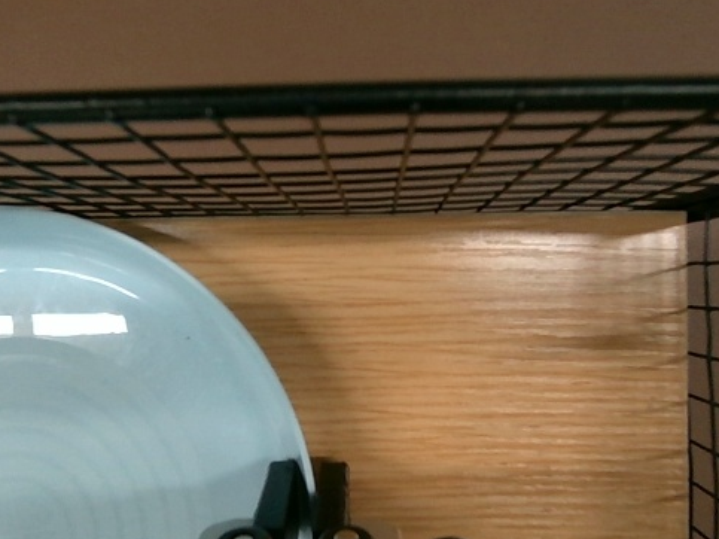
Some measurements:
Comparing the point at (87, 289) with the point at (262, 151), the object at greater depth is the point at (87, 289).
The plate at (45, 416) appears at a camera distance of 16.1 centimetres.
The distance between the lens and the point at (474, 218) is 16.3 centimetres.
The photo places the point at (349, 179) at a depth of 11.7 centimetres.
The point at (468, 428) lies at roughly 16.2 centimetres from the camera.
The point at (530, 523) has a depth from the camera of 16.1 centimetres.
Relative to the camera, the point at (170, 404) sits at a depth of 15.9 centimetres.
